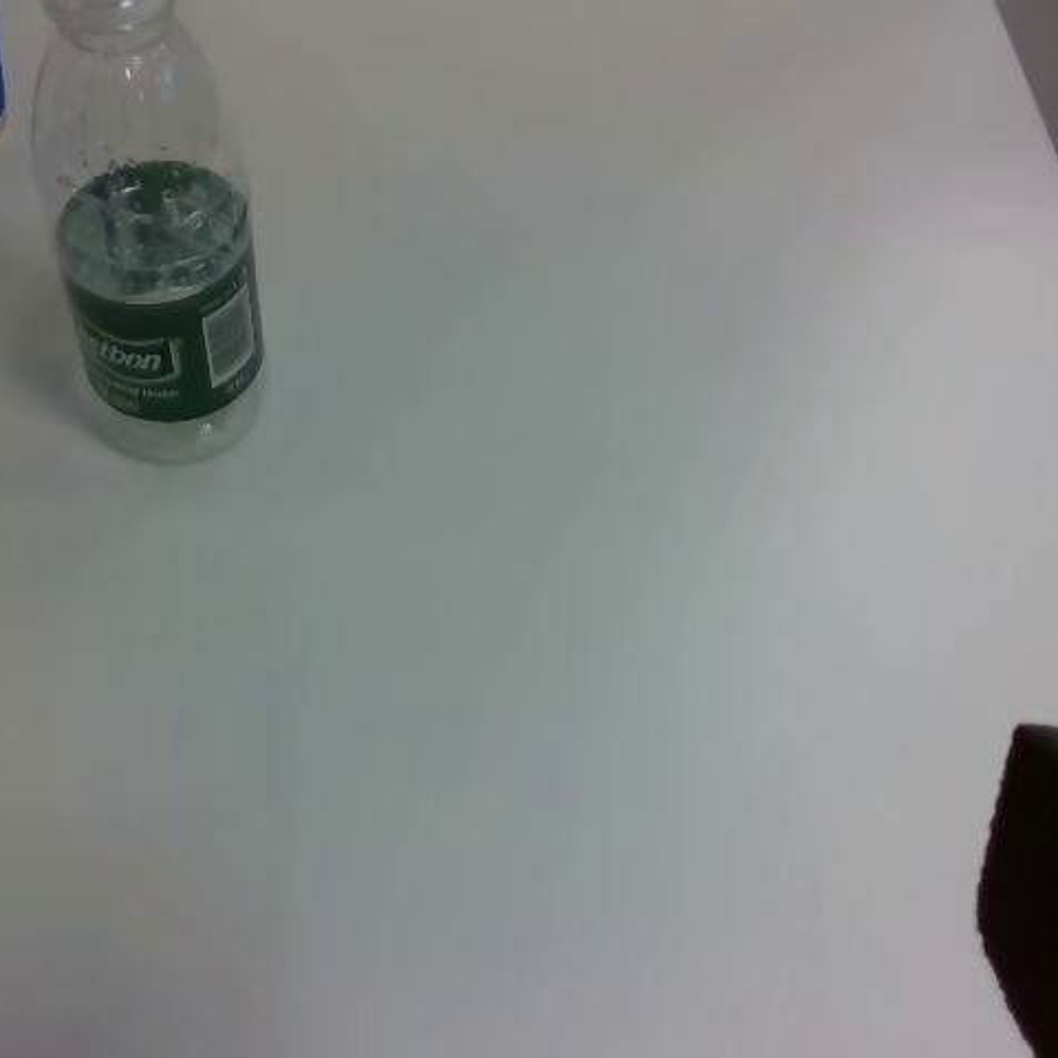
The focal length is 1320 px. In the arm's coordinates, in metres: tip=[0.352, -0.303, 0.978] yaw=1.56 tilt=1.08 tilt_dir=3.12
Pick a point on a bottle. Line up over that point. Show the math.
Bottle: at (139, 175)
Going straight down, the gripper lands: below the image
Offset right in the image ≈ -0.072 m
Offset up in the image ≈ 0.252 m
Image right, in the arm's axes = (cos(yaw), sin(yaw)) = (cos(1.56), sin(1.56)) = (0.011, 1.000)
Image up, in the arm's axes = (-sin(yaw), cos(yaw)) = (-1.000, 0.011)
Move = offset right × image right + offset up × image up = -0.072 × (0.011, 1.000) + 0.252 × (-1.000, 0.011) = (-0.253, -0.069) m
New position = tip + move = (0.352, -0.303) + (-0.253, -0.069) = (0.099, -0.372) m
Distance to move = √((-0.253)² + (-0.069)²) = 0.262 m
Lined up to begin with (within 0.02 m)? 0.262 ≥ 0.02, so no
